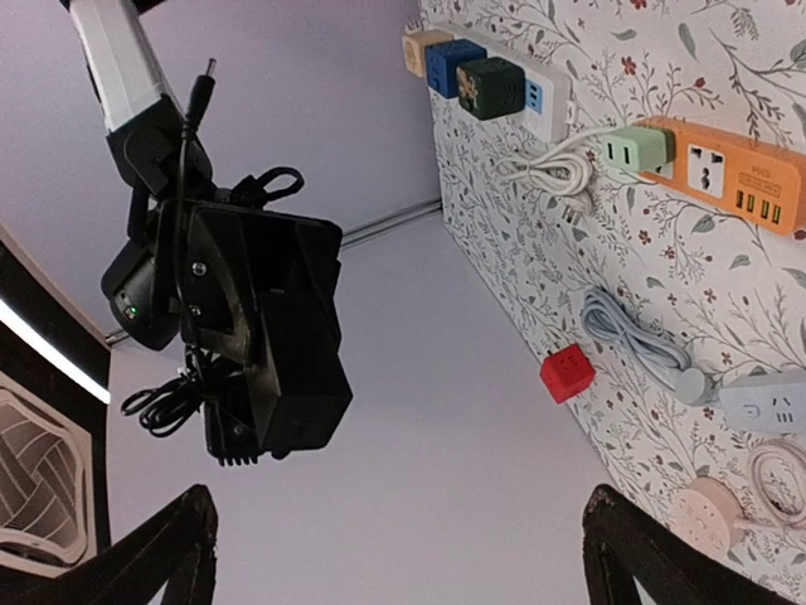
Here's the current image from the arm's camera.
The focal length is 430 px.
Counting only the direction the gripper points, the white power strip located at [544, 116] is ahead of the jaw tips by 0.398 m.
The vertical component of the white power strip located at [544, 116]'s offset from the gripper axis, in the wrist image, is 0.087 m up.
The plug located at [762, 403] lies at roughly 0.252 m from the camera.
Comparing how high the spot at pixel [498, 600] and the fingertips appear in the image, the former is lower.
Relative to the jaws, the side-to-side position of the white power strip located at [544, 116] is 0.154 m right.
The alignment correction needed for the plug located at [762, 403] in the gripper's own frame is 0.290 m right and 0.097 m down.
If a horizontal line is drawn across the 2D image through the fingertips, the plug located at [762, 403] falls above it.
